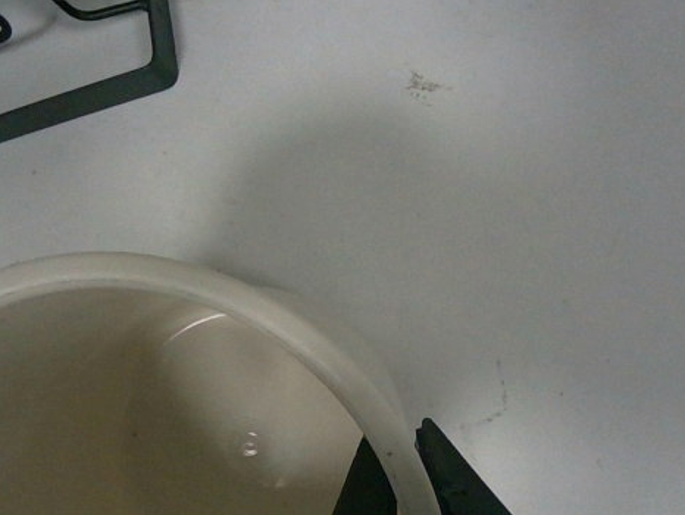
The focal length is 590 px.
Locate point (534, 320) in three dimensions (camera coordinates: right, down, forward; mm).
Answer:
(53, 17, 161)

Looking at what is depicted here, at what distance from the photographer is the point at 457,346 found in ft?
0.537

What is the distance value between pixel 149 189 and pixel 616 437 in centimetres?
15.8

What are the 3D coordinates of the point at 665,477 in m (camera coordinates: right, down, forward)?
(0.083, 0.056, 0.147)

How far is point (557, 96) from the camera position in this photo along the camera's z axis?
0.170m

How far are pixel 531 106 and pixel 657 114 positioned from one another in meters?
0.033

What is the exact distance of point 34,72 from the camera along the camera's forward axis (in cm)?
20.3

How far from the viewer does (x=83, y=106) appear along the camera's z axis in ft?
0.656

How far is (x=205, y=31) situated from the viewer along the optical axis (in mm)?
199

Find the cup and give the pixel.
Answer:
(80, 455)

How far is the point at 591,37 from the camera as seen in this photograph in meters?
0.171

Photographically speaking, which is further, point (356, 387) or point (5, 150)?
point (5, 150)

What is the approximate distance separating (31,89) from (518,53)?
0.529ft

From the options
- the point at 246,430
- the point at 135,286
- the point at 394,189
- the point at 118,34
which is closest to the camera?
the point at 135,286

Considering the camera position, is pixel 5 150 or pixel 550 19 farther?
pixel 5 150

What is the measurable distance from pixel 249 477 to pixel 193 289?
0.327 feet

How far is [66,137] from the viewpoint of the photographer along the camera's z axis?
204mm

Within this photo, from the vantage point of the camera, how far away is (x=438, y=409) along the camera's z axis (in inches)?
6.37
